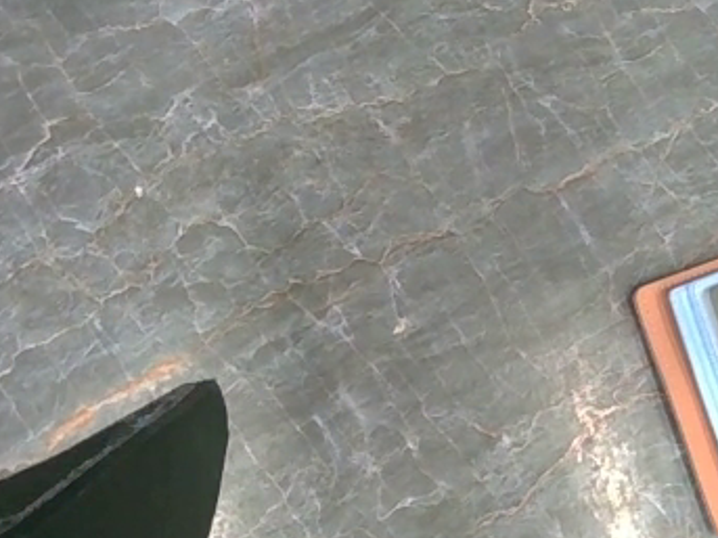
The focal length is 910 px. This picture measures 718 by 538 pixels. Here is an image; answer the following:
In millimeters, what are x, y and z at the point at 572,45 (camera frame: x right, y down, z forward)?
(85, -89, 355)

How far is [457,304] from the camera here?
344mm

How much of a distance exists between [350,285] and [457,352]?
47 millimetres

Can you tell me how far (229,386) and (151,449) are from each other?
0.718 ft

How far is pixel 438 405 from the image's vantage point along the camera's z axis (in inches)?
13.38

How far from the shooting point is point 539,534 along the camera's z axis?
0.336 metres

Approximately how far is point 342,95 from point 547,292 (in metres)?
0.108

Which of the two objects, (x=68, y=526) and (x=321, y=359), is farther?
(x=321, y=359)

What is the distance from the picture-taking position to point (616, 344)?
34.4cm

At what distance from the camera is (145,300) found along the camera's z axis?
1.116 feet

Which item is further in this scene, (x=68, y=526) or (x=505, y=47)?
(x=505, y=47)

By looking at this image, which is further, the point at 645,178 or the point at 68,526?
the point at 645,178

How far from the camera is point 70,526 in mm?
99

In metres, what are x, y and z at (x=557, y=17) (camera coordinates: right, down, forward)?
(0.080, -0.100, 0.356)

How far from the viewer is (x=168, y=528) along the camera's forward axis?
126mm

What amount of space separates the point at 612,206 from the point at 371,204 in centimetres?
9.5

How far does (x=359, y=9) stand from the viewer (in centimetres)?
35.3

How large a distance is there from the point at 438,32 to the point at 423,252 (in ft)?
0.283

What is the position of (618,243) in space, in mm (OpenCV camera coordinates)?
(103, -10, 348)

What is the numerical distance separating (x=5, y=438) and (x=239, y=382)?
81mm

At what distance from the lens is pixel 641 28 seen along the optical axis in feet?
1.171
